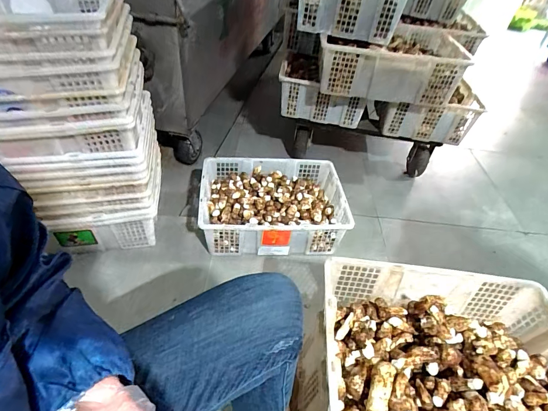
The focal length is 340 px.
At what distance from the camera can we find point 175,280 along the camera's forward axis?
1.07m

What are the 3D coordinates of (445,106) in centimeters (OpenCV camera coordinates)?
(54.7, -31.7, 109.0)

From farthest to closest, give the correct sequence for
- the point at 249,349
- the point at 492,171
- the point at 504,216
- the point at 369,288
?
the point at 492,171 > the point at 504,216 > the point at 369,288 > the point at 249,349

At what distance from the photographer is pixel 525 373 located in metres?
0.64

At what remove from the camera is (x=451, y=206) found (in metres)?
1.38

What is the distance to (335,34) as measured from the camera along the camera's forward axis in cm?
109.6

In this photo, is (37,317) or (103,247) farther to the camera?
(103,247)

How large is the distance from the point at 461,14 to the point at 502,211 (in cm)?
75.8

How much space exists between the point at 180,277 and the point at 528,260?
1.21m

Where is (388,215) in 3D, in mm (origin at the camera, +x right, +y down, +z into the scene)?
(439, 39, 1308)

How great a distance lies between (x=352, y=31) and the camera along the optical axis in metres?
1.05

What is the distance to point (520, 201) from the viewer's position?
1377 millimetres

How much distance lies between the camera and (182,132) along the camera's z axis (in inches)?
57.57

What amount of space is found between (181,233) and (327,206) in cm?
52.4

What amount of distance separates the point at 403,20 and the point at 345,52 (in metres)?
0.33

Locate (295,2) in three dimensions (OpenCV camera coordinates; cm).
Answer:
(8.6, -79.6, 133.4)

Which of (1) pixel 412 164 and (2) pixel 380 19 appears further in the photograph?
(1) pixel 412 164

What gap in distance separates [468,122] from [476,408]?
0.89 meters

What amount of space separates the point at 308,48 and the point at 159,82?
59.5 cm

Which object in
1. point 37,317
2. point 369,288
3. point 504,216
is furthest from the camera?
point 504,216

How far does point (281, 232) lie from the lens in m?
1.06

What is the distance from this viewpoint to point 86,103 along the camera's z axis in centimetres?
81.1

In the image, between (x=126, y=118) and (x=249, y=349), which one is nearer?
(x=249, y=349)
